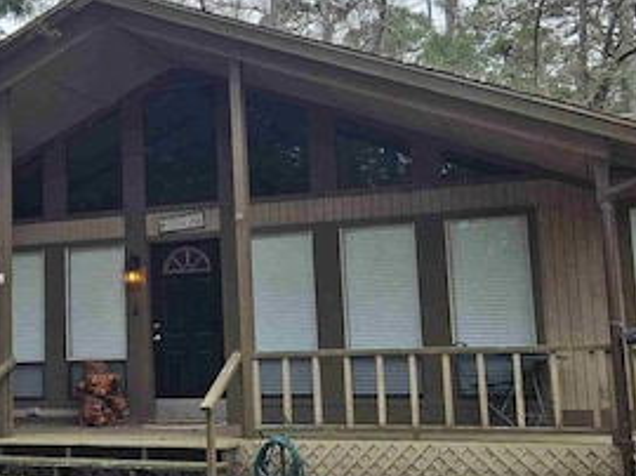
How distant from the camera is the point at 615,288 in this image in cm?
774

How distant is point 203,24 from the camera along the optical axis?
8.48 metres

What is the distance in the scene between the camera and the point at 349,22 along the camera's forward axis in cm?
2238

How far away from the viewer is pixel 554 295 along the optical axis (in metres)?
9.30

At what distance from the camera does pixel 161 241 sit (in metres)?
10.3

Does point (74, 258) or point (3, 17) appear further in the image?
point (74, 258)

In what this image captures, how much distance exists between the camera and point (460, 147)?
964 cm

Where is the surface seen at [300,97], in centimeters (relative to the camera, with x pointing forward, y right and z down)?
(993, -23, -157)

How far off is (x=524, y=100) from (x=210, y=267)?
13.5ft

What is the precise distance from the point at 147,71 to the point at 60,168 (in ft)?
5.46

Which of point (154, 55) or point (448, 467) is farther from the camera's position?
point (154, 55)

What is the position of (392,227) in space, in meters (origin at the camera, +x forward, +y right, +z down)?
(9.71, 0.74, -0.12)

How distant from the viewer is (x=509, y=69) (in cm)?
2090

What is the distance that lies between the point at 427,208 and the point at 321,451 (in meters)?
2.93

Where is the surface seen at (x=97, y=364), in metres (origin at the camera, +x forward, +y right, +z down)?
(10.06, -2.59, 1.48)

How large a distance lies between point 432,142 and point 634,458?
3716mm

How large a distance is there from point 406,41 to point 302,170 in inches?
497

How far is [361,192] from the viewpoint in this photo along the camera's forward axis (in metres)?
9.79

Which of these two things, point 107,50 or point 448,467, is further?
point 107,50

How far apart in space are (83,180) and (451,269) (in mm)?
4480

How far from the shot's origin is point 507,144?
29.8ft
